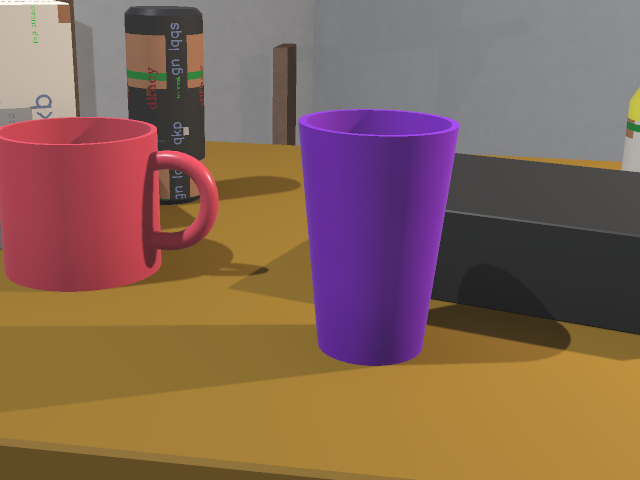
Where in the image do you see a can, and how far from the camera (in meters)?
[168, 86], 0.611 meters

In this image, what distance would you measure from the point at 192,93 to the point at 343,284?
288mm

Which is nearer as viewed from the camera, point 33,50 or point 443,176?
point 443,176

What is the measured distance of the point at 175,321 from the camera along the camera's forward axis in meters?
0.434

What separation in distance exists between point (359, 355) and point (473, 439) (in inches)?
2.89

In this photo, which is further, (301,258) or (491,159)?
(491,159)

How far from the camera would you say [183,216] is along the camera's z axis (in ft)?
2.006

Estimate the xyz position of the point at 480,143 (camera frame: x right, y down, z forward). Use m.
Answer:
(0.637, -0.383, 3.593)

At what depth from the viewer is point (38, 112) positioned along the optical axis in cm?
52.3

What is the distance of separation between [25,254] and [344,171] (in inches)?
7.81

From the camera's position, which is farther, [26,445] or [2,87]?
[2,87]

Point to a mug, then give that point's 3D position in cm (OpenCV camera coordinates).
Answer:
(90, 202), at (-11.6, -1.9, 45.8)

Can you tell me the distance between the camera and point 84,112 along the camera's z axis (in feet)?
11.447

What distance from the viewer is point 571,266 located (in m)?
0.433

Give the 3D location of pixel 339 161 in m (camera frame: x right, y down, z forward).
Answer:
(0.008, -0.031, 0.359)

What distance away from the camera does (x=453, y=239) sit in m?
0.455

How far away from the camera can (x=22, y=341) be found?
1.337 ft

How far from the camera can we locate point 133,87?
2.031 ft

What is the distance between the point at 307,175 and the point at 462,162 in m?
0.209
